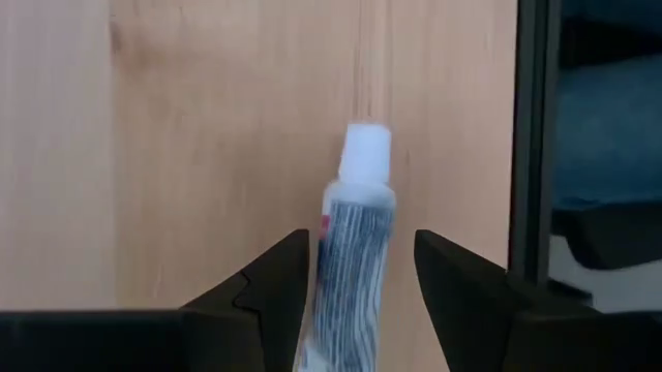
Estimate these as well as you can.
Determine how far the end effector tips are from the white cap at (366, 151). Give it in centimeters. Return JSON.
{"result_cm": 3.4}

